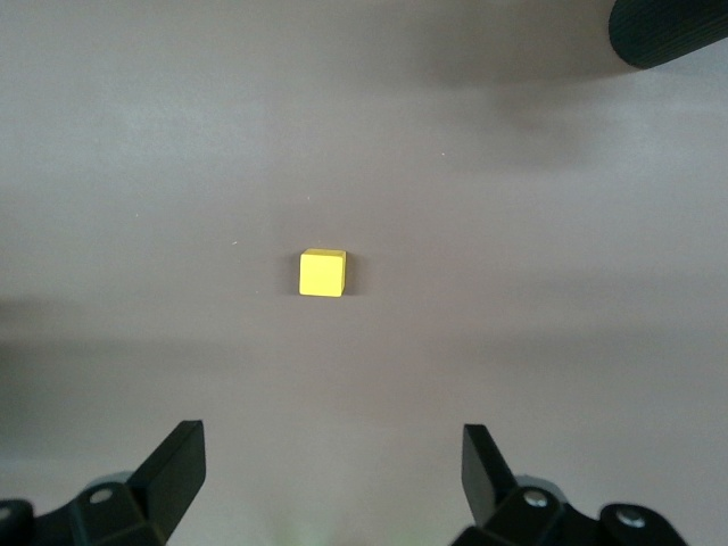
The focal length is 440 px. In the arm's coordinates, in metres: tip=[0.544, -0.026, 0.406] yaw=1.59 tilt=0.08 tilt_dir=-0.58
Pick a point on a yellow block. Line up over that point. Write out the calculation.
Yellow block: at (322, 264)
Spot straight below the gripper: (369, 264)
Gap right in the picture ≈ -0.053 m
Gap up in the picture ≈ 0.009 m
Picture right, in the arm's axes = (cos(yaw), sin(yaw)) = (cos(1.59), sin(1.59)) = (-0.019, 1.000)
Picture up, in the arm's axes = (-sin(yaw), cos(yaw)) = (-1.000, -0.019)
Move = gap right · picture right + gap up · picture up = -0.053 · (-0.019, 1.000) + 0.009 · (-1.000, -0.019) = (-0.008, -0.053) m
Goal = tip + move = (0.544, -0.026) + (-0.008, -0.053) = (0.536, -0.079) m
Distance to move = √((-0.008)² + (-0.053)²) = 0.054 m
Already lined up (within 0.02 m)? 0.054 ≥ 0.02, so no
